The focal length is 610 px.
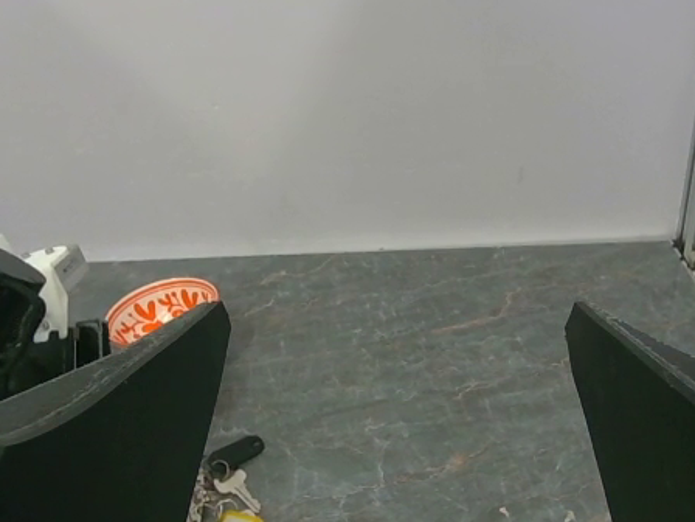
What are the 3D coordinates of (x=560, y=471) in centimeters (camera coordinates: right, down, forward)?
(16.8, 16.6, 47.0)

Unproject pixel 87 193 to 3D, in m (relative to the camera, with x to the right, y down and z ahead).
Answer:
(-0.345, -0.091, 0.839)

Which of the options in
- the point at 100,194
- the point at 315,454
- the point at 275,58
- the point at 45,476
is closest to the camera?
the point at 45,476

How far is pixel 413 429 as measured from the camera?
0.53 meters

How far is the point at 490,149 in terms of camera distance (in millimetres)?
726

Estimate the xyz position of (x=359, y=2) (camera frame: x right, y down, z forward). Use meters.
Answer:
(0.013, -0.286, 0.658)

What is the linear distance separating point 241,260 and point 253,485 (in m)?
0.36

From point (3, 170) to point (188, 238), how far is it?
0.25m

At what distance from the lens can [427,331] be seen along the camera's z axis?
63.7cm

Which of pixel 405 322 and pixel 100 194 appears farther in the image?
pixel 100 194

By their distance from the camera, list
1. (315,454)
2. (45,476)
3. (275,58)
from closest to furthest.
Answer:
(45,476), (315,454), (275,58)

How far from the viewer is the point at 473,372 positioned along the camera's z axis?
0.58 meters

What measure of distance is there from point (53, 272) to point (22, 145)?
459 mm

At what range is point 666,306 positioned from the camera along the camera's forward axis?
614 millimetres

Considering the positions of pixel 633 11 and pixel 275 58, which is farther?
pixel 275 58

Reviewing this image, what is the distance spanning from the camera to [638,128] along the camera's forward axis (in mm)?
686

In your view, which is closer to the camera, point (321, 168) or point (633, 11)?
point (633, 11)

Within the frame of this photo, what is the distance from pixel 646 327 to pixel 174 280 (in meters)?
0.50

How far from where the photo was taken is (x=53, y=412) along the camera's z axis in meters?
0.09

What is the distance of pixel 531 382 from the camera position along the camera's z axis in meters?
0.56

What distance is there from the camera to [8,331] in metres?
0.35

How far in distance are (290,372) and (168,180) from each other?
1.115 ft

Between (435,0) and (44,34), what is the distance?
0.46 m
